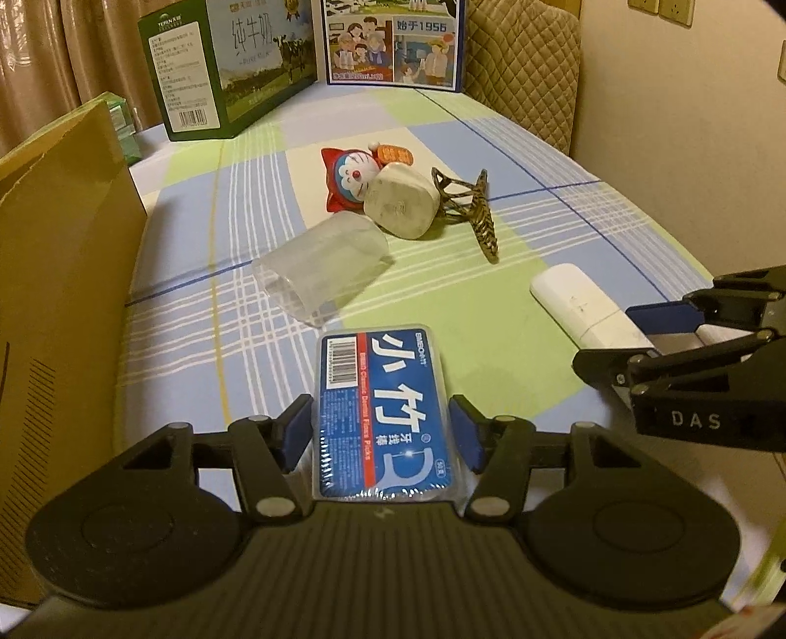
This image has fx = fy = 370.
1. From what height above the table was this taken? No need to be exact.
~17 cm
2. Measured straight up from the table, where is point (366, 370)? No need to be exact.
~4 cm
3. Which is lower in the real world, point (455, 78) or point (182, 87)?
Point (455, 78)
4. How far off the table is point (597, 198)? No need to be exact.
~0 cm
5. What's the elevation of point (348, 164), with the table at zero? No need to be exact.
~4 cm
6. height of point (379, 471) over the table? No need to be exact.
~4 cm
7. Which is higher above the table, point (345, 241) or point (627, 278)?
Point (345, 241)
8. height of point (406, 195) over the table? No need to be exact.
~3 cm
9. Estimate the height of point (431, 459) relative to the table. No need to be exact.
~4 cm
